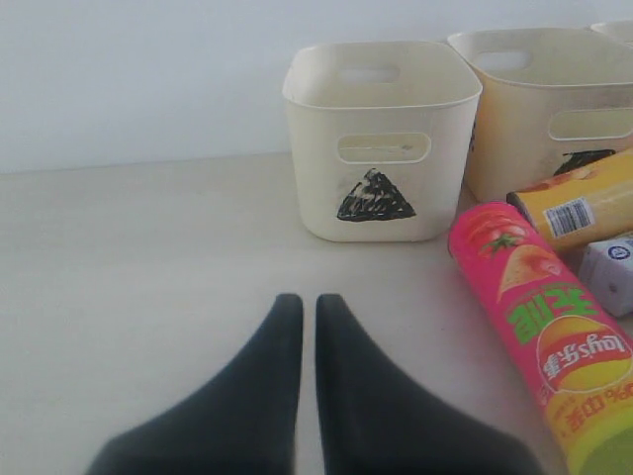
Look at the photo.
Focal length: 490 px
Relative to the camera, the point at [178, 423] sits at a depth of 6.2 centimeters.
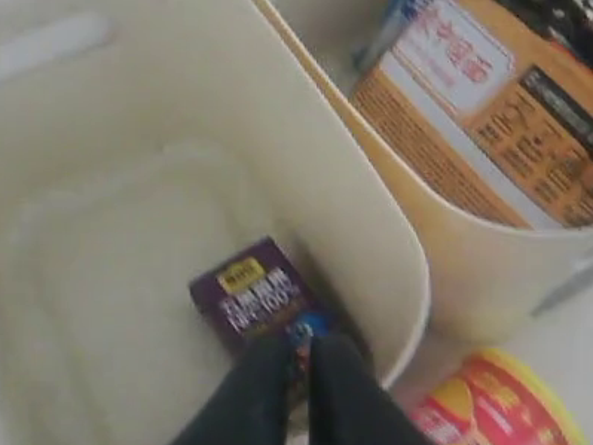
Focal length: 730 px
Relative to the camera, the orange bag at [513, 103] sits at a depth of 34.6 centimeters.
